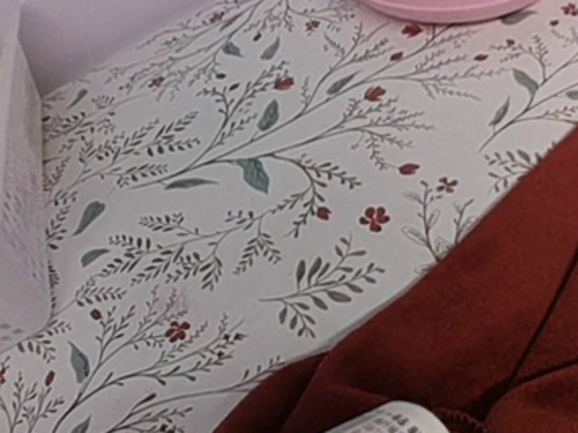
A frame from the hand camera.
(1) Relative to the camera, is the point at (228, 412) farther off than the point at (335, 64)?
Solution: no
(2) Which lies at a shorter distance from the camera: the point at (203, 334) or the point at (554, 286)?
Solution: the point at (554, 286)
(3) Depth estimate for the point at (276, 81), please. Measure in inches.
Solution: 16.1 inches
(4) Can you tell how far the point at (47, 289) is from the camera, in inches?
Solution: 13.3 inches
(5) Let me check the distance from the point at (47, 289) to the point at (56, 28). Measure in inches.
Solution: 11.7 inches
